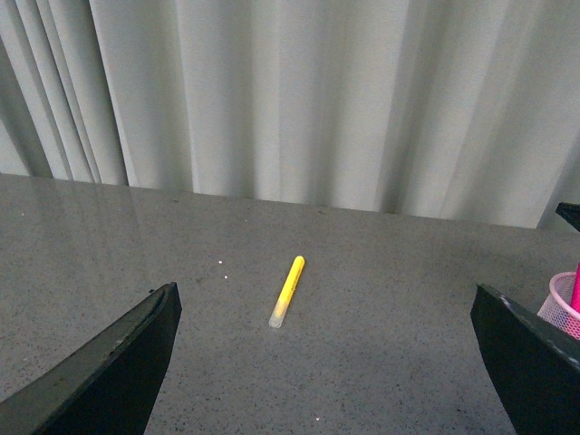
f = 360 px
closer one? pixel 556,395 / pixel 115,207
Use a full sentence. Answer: For pixel 556,395 versus pixel 115,207, closer to the camera is pixel 556,395.
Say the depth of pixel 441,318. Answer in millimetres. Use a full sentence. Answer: Measured from the camera, pixel 441,318 is 464 mm away.
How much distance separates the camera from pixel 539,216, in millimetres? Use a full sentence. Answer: From where the picture was taken, pixel 539,216 is about 652 mm away.
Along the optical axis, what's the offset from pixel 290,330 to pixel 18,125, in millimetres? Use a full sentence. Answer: The depth of pixel 18,125 minus the depth of pixel 290,330 comes out to 288 mm.
